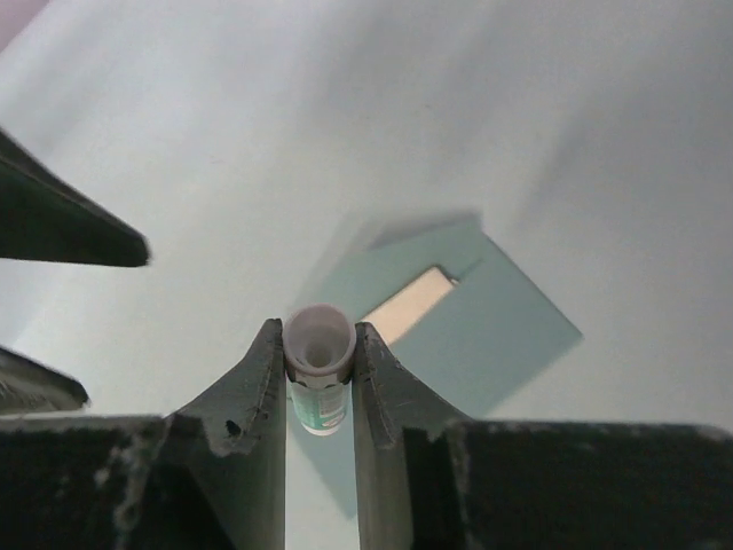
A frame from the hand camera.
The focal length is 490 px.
Q1. Please compare the surface at 63,131 and the surface at 600,327 and say which is nearer to the camera.
A1. The surface at 600,327

Q2. What depth would a depth sensor at the camera report for the surface at 652,360 (cm)? No need to be exact.
A2. ~37 centimetres

Q3. Could you work out the distance between the surface at 600,327 and the surface at 652,360 (cm)? No need to be exact.
A3. ~4 centimetres

Q4. How far is the surface at 585,313 from me, looking through this camera (cm)? No need to be exact.
A4. ~38 centimetres

Q5. depth of the surface at 102,343
I need it in cm. No need to be exact.
A5. ~42 centimetres

Q6. how far is the surface at 102,343 from the surface at 63,131 in real life
I need it in cm. No need to be exact.
A6. ~26 centimetres

Q7. How far away from the viewer does the surface at 126,25 sit (cm)? No need to be exact.
A7. ~56 centimetres

Q8. I'd like the distance from the camera to the surface at 338,75. I need it in cm. No need to be exact.
A8. ~49 centimetres

